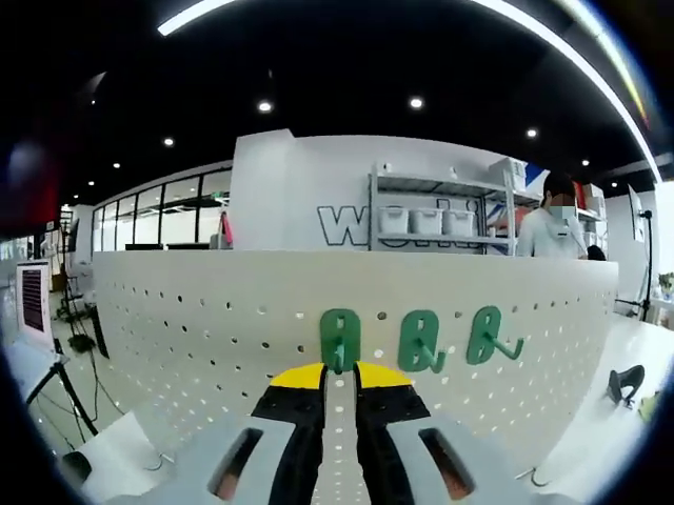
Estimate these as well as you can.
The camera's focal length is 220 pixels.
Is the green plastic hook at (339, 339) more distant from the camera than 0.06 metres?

Yes.

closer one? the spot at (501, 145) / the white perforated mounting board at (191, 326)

The white perforated mounting board at (191, 326).

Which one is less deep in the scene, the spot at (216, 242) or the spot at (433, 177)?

The spot at (433, 177).

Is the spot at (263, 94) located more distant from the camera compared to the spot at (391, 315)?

Yes.

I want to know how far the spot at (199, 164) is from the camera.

3.07 metres.

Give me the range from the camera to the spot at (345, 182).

2.50 metres.

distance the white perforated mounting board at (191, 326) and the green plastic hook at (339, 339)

0.12 metres.

